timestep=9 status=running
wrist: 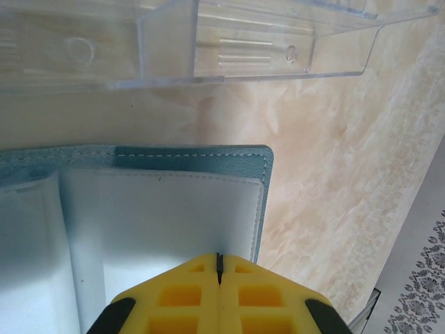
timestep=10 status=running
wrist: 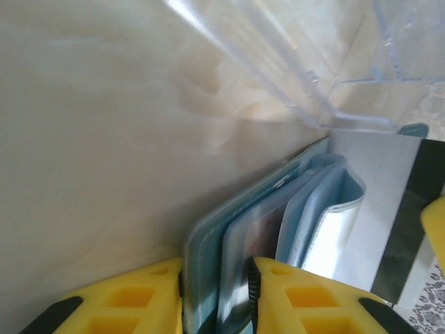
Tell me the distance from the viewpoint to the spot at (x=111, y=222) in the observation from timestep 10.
6.8 cm.

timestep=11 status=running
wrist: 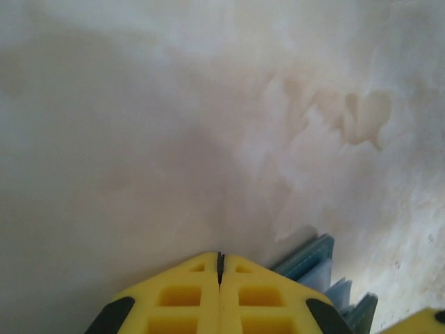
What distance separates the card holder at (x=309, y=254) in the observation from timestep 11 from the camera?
11.7 cm.

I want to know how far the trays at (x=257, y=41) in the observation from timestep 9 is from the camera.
12.0 cm.

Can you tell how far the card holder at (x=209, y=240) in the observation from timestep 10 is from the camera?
7.6 cm.

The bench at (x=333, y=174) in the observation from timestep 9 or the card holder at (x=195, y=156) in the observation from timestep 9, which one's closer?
The card holder.

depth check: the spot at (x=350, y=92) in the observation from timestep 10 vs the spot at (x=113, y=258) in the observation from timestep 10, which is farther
The spot at (x=350, y=92) in the observation from timestep 10.

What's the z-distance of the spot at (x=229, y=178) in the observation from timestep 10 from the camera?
9.2 cm.

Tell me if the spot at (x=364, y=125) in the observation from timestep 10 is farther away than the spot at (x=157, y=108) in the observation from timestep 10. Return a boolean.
True

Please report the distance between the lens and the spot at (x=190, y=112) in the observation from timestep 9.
11.1 cm.

